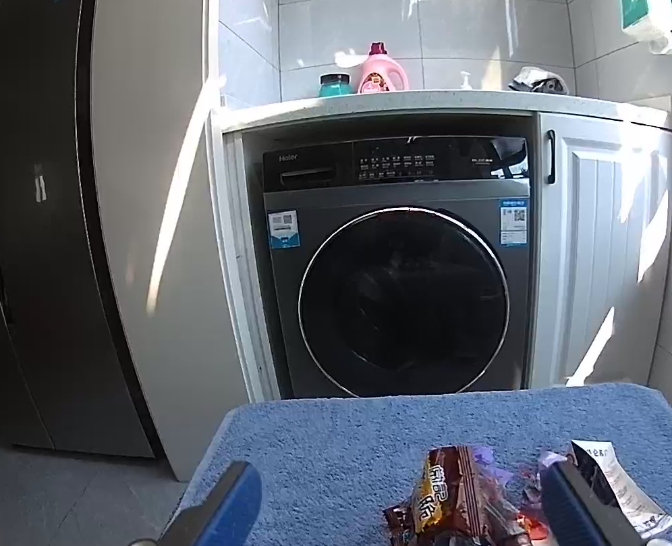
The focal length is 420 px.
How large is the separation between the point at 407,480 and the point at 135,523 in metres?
0.965

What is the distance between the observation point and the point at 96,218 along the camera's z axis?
0.935 meters

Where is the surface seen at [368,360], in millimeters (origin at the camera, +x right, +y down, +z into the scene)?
(76, 203, 956)

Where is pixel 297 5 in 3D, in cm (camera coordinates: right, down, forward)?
(-19.4, -106.1, 138.4)

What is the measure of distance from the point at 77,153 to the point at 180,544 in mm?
1116

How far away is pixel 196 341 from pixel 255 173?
41.1 cm

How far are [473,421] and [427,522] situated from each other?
233mm

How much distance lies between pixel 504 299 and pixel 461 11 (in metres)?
1.166

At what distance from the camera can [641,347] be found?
36.15 inches

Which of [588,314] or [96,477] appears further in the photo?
[96,477]

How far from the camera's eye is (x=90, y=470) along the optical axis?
1143 mm

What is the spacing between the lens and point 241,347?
95.1 centimetres

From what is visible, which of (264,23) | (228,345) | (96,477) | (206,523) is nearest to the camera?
(206,523)

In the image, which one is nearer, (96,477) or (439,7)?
(96,477)

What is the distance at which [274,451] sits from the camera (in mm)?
443

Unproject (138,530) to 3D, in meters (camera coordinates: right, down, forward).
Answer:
(-0.578, 0.656, 0.885)

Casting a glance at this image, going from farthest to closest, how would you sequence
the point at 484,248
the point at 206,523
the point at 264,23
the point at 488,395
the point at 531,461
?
the point at 264,23, the point at 484,248, the point at 488,395, the point at 531,461, the point at 206,523

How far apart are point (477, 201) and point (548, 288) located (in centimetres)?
28.8

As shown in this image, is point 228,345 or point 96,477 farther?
point 96,477

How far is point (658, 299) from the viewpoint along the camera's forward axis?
879 mm

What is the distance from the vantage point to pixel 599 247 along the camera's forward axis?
87.5 centimetres

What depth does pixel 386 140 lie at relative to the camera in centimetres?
86.3

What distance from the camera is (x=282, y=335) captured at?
100.2 centimetres
